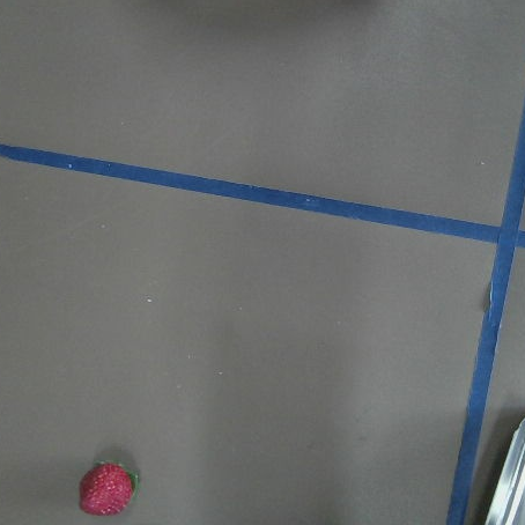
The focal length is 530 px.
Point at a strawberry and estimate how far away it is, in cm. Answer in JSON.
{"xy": [108, 488], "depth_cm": 32.9}
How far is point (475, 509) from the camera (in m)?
0.320
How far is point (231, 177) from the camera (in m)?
0.348
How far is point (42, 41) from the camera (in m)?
0.370
